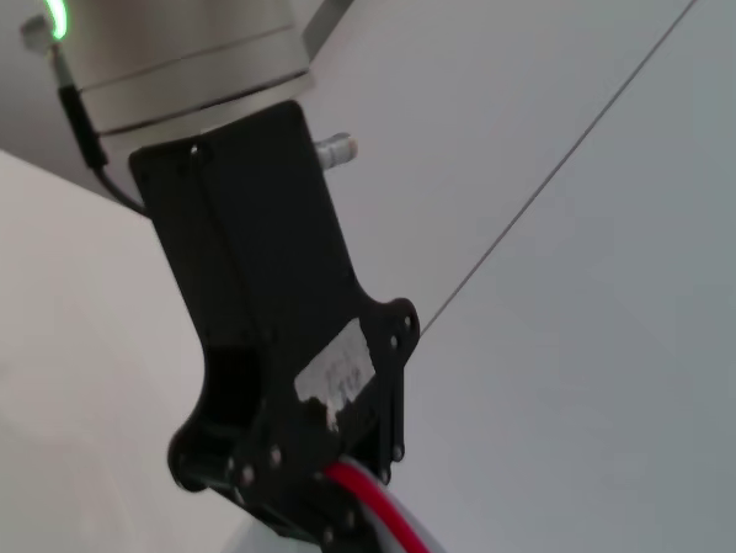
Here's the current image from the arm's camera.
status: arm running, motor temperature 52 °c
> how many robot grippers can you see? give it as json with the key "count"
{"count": 1}
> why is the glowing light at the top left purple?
it's actually green, not purple.
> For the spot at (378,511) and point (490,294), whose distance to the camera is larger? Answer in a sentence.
Comparing the spot at (378,511) with point (490,294), the object at greater depth is point (490,294).
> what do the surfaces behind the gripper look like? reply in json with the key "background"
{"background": "plain pale grey and white surfaces with a thin dark line"}
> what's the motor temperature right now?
52 °c
